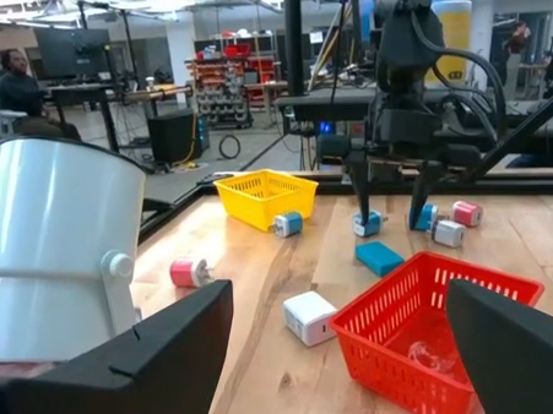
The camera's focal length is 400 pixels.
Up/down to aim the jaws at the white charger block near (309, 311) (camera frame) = down
